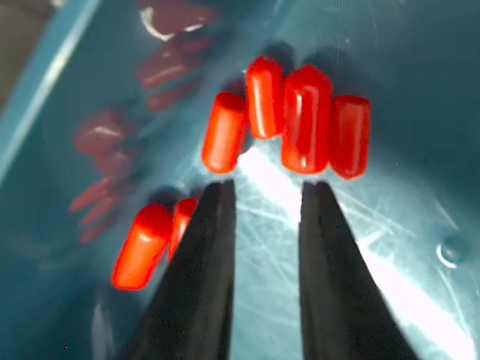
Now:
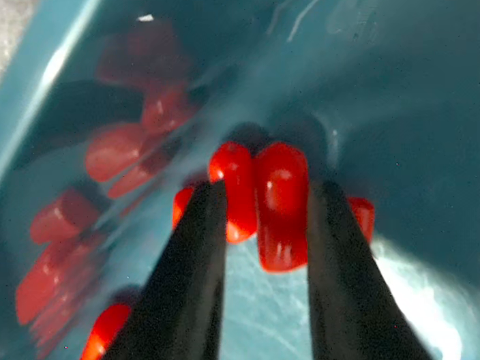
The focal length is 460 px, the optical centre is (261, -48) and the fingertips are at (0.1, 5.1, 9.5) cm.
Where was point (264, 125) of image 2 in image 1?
[287, 38]
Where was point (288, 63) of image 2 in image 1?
out of view
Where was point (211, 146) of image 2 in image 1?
[241, 56]
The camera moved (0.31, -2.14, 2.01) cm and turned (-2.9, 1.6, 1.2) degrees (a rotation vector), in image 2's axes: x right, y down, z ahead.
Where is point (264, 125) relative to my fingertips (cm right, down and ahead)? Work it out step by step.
In image 1: (287, 38)
Lens distortion: small
Corrected for the turn = (287, 38) rotated by (2.9, -1.6, -1.2) degrees = (276, 14)
Disparity in y = 14 - 125 = -111 px
Pixels from centre = 14 - (-48) = 62 px
Depth = (focal length * move down - pixels from centre * move ahead) / disparity = (460 * (-2.14) - 62 * 2.01) / (-111) = (-984.4 - 124.62) / (-111) = -1109.02 / (-111) = 10.0 cm
Right of the camera: about 0.1 cm
Down from the camera: about 3.5 cm
From the fingertips = (right, down, depth) - fingertips = (0.1, 3.5, 10.0) - (0.1, 5.1, 9.5) = (0.0, -1.6, 0.5) cm
Between the fingers? maybe
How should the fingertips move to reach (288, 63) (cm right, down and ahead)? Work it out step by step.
In image 1: out of view, so can't triangulate
Depth by eye: about 10.1 cm
Right of the camera = (x - centre x) * depth / focal length = (288 - 261) * 10.1 / 460 = 0.6 cm
Down from the camera = (y - centre y) * depth / focal length = (63 - (-48)) * 10.1 / 460 = 2.4 cm
From the fingertips = (right, down, depth) - fingertips = (0.6, 2.4, 10.1) - (0.1, 5.1, 9.5) = (0.5, -2.7, 0.6) cm
Between the fingers? no
